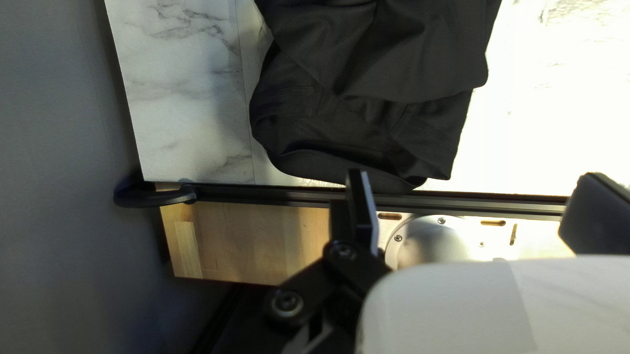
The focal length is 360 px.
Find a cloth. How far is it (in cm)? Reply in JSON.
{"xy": [375, 69], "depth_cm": 33.0}
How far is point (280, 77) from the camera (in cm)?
34.4
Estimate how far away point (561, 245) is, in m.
0.405
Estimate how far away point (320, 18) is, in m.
0.327
